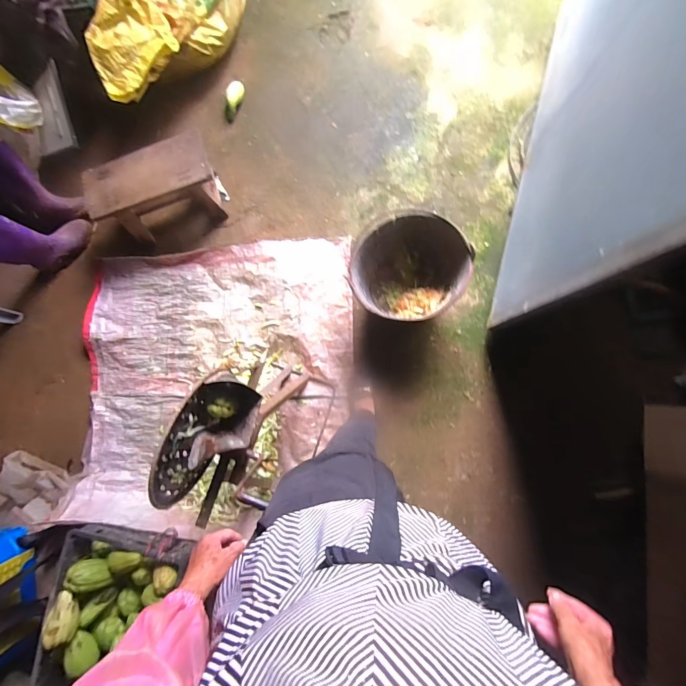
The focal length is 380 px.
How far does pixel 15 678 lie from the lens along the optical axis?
3.819ft

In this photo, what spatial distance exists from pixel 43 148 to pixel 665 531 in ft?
7.37

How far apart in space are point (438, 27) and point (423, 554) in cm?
169.5

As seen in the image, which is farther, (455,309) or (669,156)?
(455,309)

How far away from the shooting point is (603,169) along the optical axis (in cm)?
67.5

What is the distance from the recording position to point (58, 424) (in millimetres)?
1425

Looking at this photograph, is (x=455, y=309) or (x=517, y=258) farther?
(x=455, y=309)

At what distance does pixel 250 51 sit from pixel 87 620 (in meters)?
1.94

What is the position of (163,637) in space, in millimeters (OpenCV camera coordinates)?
(-187, 307, 394)

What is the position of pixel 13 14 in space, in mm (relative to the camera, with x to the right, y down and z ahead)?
(-965, -960, 1103)

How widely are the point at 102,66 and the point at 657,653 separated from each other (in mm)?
2303

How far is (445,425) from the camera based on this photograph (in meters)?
1.25

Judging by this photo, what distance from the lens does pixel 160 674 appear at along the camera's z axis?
1.162 feet

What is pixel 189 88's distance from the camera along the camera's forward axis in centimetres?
140.7

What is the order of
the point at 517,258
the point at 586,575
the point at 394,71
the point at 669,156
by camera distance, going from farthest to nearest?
the point at 394,71 > the point at 586,575 > the point at 517,258 > the point at 669,156

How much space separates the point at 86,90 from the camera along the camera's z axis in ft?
4.51

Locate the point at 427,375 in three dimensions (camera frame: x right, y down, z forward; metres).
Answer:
(0.283, 0.109, 1.269)

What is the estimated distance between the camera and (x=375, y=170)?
4.422ft

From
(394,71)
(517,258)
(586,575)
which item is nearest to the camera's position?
(517,258)

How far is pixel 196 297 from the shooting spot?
1352mm

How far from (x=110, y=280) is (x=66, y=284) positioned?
0.17 meters

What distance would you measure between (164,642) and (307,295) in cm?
102.9

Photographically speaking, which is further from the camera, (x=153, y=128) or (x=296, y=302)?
(x=153, y=128)
